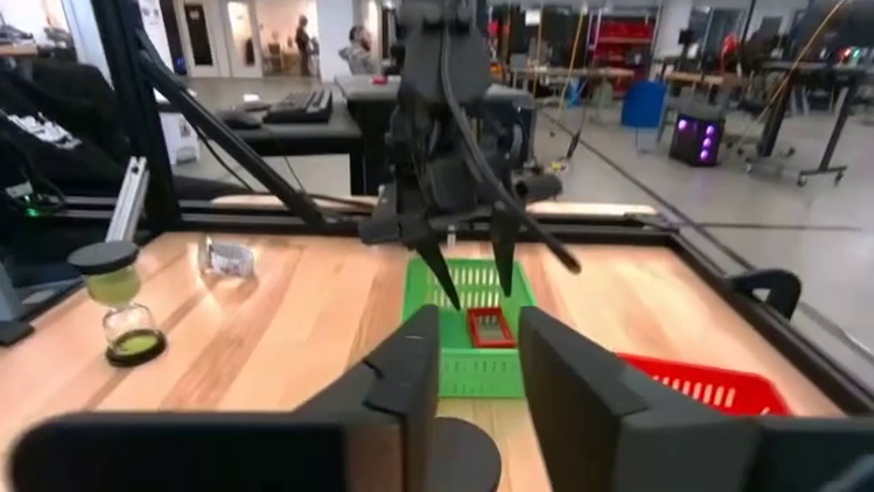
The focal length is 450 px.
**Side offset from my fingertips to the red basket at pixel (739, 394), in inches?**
My estimate is 7.7 inches right.

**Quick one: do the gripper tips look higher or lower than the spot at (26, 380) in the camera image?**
The gripper tips are higher in the camera image.

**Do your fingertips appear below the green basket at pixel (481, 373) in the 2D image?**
No.

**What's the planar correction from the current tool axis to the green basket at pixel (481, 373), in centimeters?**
The alignment correction needed for the green basket at pixel (481, 373) in the gripper's frame is 2.3 centimeters right and 15.4 centimeters down.

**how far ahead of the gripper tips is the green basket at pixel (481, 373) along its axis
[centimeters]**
18.9 centimeters in the pointing direction.

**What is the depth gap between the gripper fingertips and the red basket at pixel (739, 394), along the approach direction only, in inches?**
I'd say 6.0 inches.

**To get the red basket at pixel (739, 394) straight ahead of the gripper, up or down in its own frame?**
In the tool frame, the vertical direction toward the red basket at pixel (739, 394) is down.

